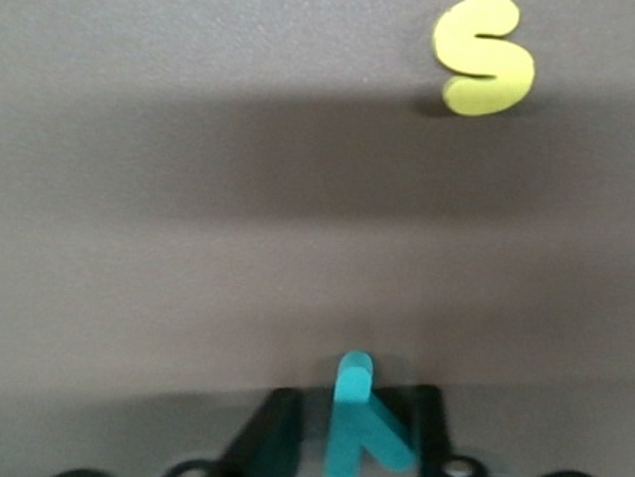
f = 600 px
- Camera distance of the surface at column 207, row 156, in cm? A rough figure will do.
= 14
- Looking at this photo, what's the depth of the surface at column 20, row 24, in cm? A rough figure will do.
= 13
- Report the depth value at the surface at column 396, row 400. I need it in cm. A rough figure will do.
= 16
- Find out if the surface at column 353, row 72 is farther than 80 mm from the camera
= Yes
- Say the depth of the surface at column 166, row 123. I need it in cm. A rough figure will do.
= 14
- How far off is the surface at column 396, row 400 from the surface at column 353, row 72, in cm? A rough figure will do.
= 8
